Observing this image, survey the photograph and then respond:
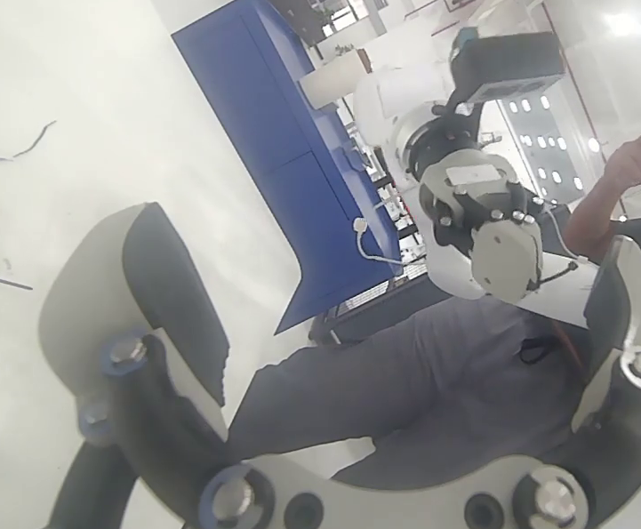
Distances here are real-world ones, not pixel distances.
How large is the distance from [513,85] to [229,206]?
0.489 meters

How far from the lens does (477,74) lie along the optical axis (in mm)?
233

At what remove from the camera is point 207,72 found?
80.3 centimetres

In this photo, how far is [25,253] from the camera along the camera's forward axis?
32.0 centimetres

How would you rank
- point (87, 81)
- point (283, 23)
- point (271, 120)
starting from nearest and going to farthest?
point (87, 81), point (271, 120), point (283, 23)

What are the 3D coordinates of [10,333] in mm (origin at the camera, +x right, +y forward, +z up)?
(-184, 286, -41)

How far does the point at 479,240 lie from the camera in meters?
0.263

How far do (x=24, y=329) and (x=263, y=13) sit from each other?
746 mm

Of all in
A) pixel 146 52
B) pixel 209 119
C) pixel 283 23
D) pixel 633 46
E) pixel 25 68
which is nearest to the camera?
pixel 25 68

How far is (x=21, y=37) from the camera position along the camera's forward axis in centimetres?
40.1

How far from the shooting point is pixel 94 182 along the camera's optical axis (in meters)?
0.418

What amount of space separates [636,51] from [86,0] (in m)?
9.252

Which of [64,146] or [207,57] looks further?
[207,57]

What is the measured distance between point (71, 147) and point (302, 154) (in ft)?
1.615

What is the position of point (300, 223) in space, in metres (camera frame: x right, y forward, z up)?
(-0.039, 0.861, 0.081)

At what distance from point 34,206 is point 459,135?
0.329 m

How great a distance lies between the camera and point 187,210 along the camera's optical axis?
54.7cm

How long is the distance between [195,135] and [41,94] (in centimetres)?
27.0

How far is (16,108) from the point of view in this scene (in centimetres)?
36.6

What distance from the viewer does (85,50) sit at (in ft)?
1.613

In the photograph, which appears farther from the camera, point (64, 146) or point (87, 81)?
point (87, 81)

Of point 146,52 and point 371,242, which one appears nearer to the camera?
point 146,52

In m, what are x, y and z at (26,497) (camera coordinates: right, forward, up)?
(-0.153, 0.252, -0.121)
